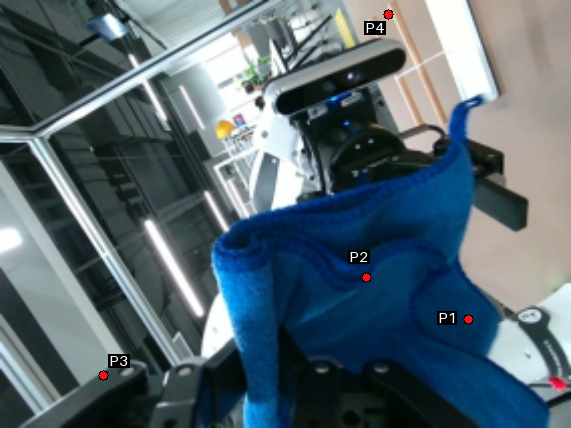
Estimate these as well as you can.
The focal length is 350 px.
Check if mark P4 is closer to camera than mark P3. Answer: No.
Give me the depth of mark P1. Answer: 13.7 centimetres.
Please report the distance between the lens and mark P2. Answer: 12.1 centimetres.
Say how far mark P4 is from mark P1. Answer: 91.3 centimetres.
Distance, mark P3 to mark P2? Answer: 8.8 centimetres.
